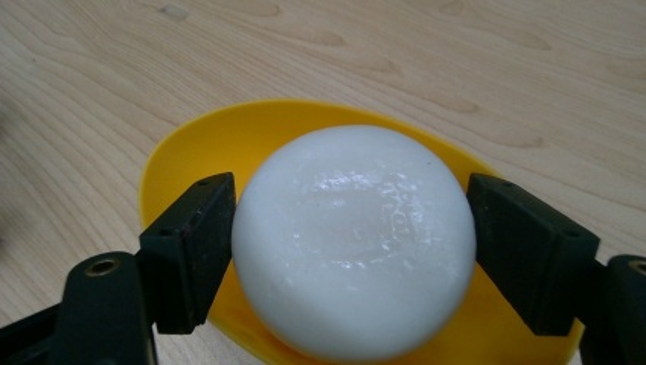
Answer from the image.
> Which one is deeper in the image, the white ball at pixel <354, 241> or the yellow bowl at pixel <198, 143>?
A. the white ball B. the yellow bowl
B. the yellow bowl
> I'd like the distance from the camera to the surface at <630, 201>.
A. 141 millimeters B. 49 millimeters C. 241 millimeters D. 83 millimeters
A. 141 millimeters
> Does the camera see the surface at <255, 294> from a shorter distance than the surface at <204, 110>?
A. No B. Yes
B. Yes
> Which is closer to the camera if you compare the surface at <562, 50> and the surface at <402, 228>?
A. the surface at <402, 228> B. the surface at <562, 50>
A. the surface at <402, 228>
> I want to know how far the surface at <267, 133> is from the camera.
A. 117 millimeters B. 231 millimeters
A. 117 millimeters
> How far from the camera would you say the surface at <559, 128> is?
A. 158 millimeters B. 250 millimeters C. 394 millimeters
A. 158 millimeters
